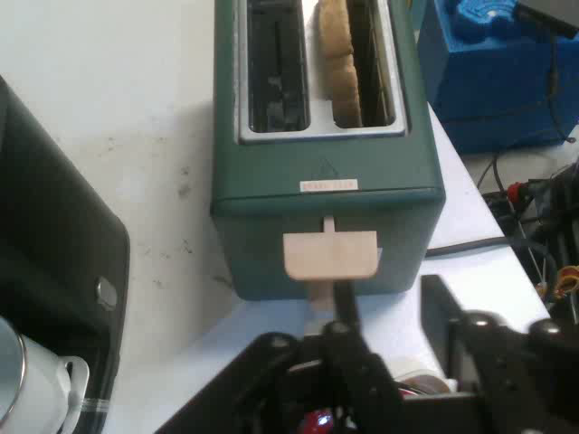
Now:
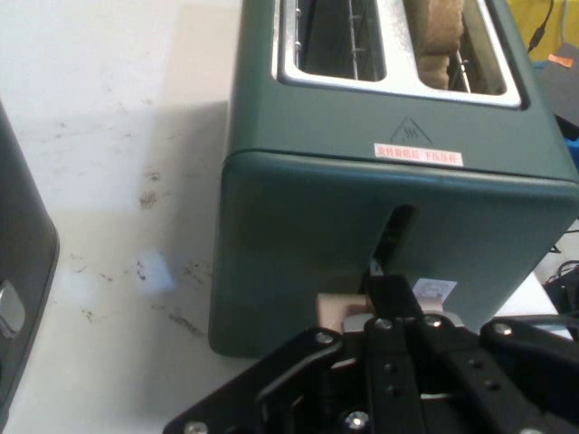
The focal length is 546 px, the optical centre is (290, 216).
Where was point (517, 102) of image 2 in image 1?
[402, 128]
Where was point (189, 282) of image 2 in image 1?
[222, 250]
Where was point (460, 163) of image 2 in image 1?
[356, 187]
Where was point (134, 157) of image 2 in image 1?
[168, 158]
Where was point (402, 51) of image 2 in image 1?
[322, 101]
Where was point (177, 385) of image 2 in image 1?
[223, 324]
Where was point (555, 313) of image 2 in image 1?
[500, 234]
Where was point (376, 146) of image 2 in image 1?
[301, 183]
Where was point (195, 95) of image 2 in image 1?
[206, 93]
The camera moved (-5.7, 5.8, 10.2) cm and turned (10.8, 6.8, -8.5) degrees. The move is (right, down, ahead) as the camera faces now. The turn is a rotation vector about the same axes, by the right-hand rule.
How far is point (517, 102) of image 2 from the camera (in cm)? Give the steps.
In image 1: (402, 128)
Lens distortion: small
With the camera's turn undone = (402, 128) rotated by (-10.8, -6.8, 8.5) degrees = (339, 244)
Parallax in x = 339 - 517 = -178 px
Pixels from centre = 339 - 290 = 49 px
Depth = (focal length × move right - pixels from centre × move ahead) / parallax = (546 × (-5.7) - 49 × 10.2) / (-178) = (-3112.2 - 499.8) / (-178) = -3612 / (-178) = 20.3 cm
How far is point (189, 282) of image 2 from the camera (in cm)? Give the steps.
In image 1: (222, 250)
Lens distortion: small
With the camera's turn undone = (222, 250) rotated by (-10.8, -6.8, 8.5) degrees = (140, 341)
Parallax in y = 341 - 282 = 59 px
Pixels from centre = 341 - 216 = 125 px
Depth = (focal length × move down - pixels from centre × move ahead) / parallax = (546 × 5.8 - 125 × 10.2) / 59 = (3166.8 - 1275) / 59 = 1891.8 / 59 = 32.1 cm
